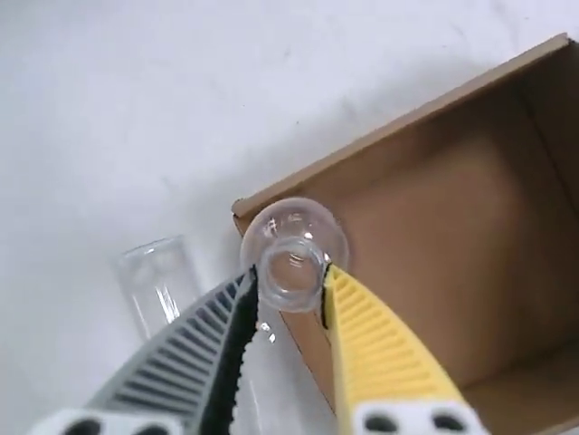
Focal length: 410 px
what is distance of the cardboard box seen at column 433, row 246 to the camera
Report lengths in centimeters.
Approximately 22.0 centimeters.
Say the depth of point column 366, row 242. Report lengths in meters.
Approximately 0.222 meters.
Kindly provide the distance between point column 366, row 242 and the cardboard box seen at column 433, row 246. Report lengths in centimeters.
Approximately 3.5 centimeters.
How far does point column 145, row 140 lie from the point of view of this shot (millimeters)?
Approximately 229 millimeters.
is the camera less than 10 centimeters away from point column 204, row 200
No.
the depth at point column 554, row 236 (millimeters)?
Approximately 215 millimeters.
